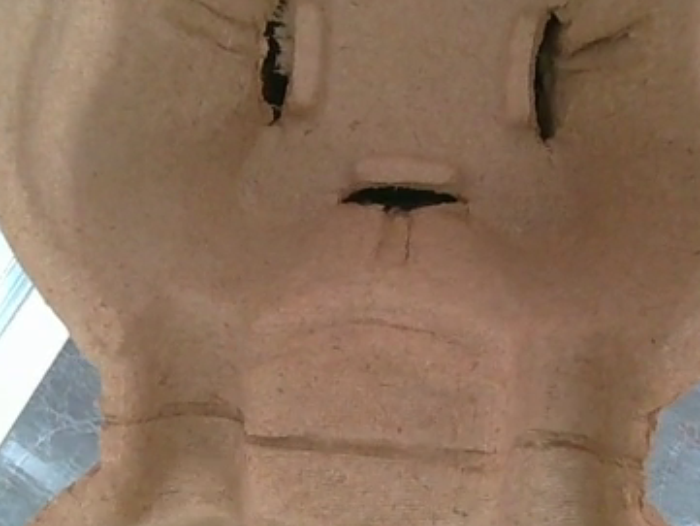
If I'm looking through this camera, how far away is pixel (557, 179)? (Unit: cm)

12.5 cm or so.

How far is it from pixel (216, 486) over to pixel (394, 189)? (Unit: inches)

It comes to 2.2 in.

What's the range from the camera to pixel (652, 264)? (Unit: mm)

That's 97 mm.

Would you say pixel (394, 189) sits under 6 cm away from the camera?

no

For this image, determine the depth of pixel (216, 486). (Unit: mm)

108 mm, roughly.

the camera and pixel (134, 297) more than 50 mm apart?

yes

